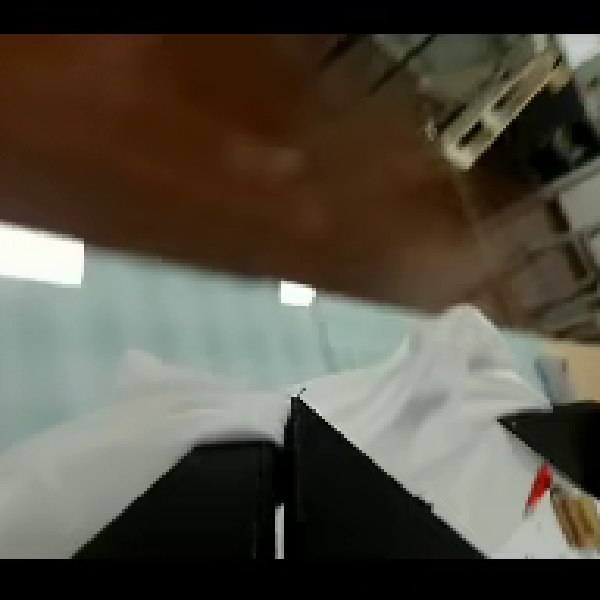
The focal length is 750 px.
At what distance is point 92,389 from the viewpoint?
637mm

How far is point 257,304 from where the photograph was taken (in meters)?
0.90

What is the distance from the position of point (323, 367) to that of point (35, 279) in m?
0.43

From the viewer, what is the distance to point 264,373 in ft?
2.80

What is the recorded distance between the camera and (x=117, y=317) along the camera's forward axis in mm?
693

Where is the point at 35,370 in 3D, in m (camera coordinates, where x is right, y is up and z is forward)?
(-0.211, -0.056, 0.596)

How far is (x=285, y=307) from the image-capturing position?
3.125ft

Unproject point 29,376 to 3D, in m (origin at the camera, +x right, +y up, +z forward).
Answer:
(-0.213, -0.061, 0.589)

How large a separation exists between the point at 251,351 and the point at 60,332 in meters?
0.27

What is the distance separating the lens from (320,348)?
0.98m

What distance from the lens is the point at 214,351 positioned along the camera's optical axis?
31.32 inches

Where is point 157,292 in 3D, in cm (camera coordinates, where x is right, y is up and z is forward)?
(-14.3, 0.8, 75.5)

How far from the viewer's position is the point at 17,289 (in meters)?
0.61

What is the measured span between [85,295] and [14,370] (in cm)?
11.4

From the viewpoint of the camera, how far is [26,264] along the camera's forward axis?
633 mm

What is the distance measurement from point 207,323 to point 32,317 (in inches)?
8.93

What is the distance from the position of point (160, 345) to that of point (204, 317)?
8.6 cm
